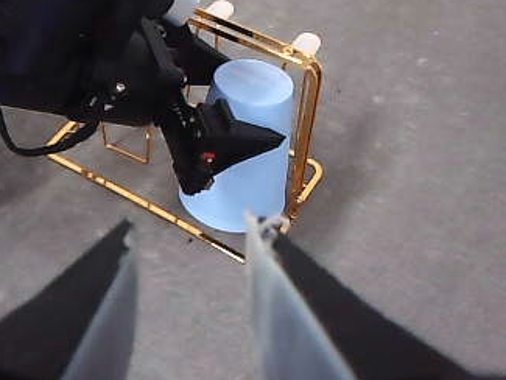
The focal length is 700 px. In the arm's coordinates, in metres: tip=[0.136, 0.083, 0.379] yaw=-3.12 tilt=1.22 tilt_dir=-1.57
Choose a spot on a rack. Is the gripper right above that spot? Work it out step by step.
Rack: at (304, 120)
Where the gripper would land: below the image
Offset right in the image ≈ 0.093 m
Offset up in the image ≈ 0.299 m
Image right, in the arm's axes = (cos(yaw), sin(yaw)) = (cos(-3.12), sin(-3.12)) = (-1.000, -0.022)
Image up, in the arm's axes = (-sin(yaw), cos(yaw)) = (0.022, -1.000)
Move = offset right * image right + offset up * image up = 0.093 * (-1.000, -0.022) + 0.299 * (0.022, -1.000) = (-0.086, -0.301) m
Target = tip + move = (0.136, 0.083) + (-0.086, -0.301) = (0.050, -0.218) m
Distance to move = sqrt((-0.086)^2 + (-0.301)^2) = 0.313 m
Lined up (within 0.02 m)? 0.313 >= 0.02, so no
